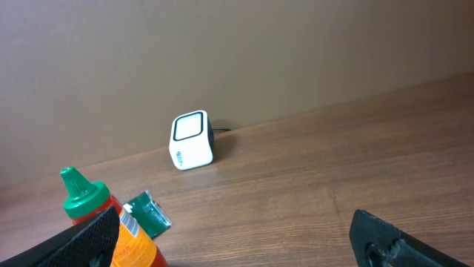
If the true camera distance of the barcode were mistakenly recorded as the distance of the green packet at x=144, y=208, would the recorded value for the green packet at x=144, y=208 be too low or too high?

too low

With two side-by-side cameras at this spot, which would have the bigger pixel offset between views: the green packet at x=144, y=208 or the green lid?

the green lid

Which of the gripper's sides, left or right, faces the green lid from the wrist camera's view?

left

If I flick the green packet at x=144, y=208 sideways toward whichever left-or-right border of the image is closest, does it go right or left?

left

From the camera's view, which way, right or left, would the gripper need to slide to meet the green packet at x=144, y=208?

left

